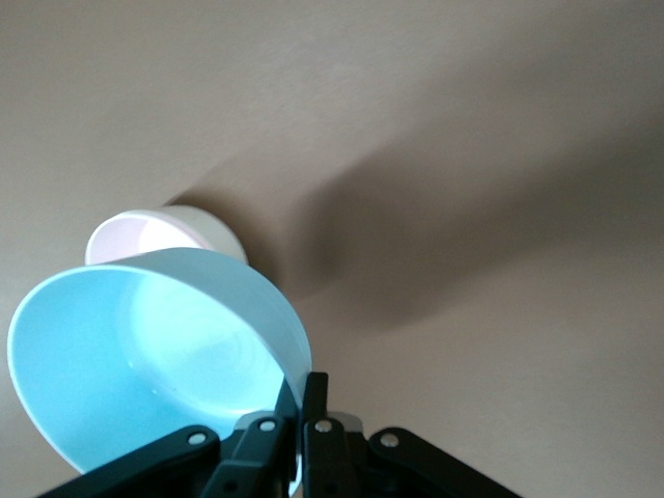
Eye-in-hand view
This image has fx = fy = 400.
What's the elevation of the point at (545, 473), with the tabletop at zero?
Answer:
0.000 m
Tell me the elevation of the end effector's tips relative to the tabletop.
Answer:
0.140 m
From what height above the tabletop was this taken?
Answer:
0.256 m
